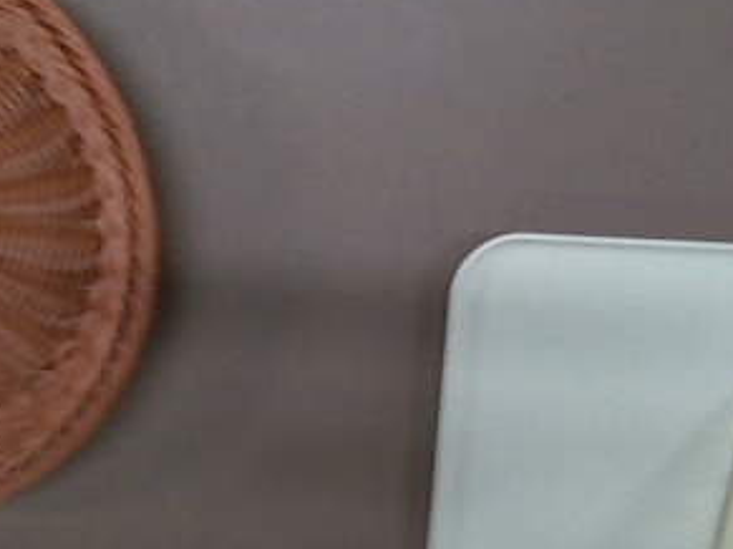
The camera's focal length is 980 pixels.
the spot at [142, 39] depth from viewpoint (m): 0.487
distance from camera to the spot at [195, 376] (m): 0.518
lens-to-spot at [64, 114] distance (m): 0.476
viewer distance to the spot at [686, 117] (m): 0.502
the spot at [532, 217] distance to camera (m): 0.509
the spot at [195, 376] distance from the spot at [532, 217] (m): 0.195
the spot at [537, 300] camera depth (m): 0.514
